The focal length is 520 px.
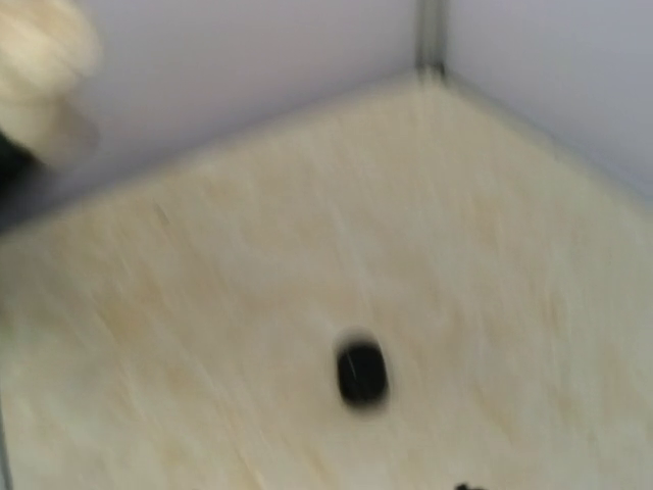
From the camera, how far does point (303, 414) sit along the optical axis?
40.5cm

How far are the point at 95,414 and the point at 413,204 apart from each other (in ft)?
1.281

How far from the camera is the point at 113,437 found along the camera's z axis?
0.399 m

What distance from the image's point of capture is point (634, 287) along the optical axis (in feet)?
1.529

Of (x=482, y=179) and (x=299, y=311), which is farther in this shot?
(x=482, y=179)

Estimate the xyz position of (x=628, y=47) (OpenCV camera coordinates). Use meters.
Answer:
(0.353, -0.228, 0.526)

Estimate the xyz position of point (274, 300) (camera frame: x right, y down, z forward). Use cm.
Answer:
(-4.4, 5.3, 49.3)

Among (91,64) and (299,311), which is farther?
(91,64)

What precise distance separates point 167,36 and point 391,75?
0.388 metres

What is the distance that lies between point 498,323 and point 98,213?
47.6cm

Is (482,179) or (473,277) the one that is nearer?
(473,277)

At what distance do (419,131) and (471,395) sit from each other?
39.4 cm

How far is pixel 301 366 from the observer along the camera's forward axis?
438mm

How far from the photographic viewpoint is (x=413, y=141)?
670 millimetres

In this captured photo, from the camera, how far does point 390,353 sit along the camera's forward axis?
441 millimetres

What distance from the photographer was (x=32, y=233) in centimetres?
59.8

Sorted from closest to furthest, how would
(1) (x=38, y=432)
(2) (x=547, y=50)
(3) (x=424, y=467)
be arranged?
(3) (x=424, y=467) < (1) (x=38, y=432) < (2) (x=547, y=50)

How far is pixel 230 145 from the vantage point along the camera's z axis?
0.696 m

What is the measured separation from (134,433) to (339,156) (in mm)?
409

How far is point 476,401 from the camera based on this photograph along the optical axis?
400 millimetres

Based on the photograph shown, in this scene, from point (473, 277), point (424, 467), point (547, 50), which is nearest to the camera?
point (424, 467)

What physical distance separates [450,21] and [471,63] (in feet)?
0.258

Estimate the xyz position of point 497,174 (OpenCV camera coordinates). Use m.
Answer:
(0.213, -0.086, 0.609)
